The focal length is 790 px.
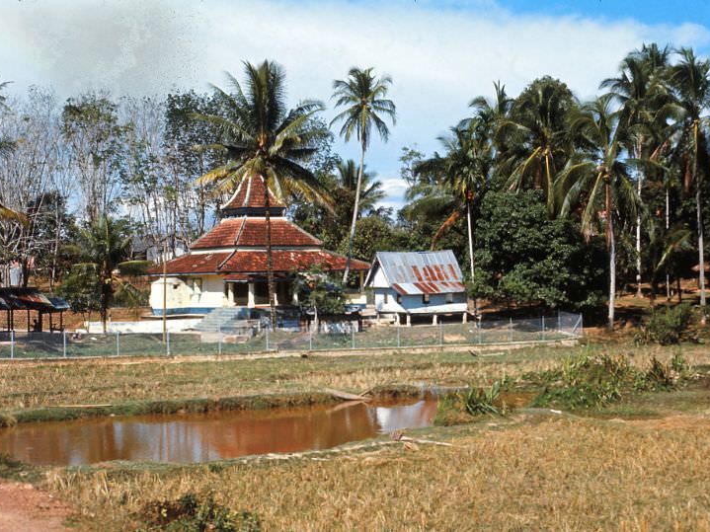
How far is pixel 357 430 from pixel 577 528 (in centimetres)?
1019

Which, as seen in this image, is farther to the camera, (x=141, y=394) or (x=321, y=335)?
(x=321, y=335)

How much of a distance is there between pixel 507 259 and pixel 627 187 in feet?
24.5

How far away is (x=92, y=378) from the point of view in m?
27.4

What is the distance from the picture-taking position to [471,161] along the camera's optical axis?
44262 millimetres

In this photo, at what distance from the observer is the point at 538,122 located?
43.8 meters

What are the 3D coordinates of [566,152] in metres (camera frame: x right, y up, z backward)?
(12.35, 6.63, -46.09)

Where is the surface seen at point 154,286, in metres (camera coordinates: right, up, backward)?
(-11.99, -1.24, -47.54)

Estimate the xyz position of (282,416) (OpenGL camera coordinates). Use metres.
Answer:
(-2.03, -4.23, -22.34)

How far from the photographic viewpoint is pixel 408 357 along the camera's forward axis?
3257 centimetres

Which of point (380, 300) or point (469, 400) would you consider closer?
point (469, 400)

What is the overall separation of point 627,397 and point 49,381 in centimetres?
1819

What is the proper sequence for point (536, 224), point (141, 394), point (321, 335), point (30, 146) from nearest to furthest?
point (141, 394), point (321, 335), point (536, 224), point (30, 146)

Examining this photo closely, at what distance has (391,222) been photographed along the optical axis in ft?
241

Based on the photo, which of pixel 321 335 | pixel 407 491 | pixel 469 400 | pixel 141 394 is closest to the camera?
pixel 407 491

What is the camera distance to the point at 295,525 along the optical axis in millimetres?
10730

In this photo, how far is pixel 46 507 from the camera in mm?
11709

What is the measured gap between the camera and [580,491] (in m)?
11.9

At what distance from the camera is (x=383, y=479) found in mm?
13214

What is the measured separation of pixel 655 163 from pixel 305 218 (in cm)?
3302

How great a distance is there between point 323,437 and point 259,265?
2361cm

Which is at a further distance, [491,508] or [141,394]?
[141,394]

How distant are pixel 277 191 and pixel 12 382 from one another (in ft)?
45.7
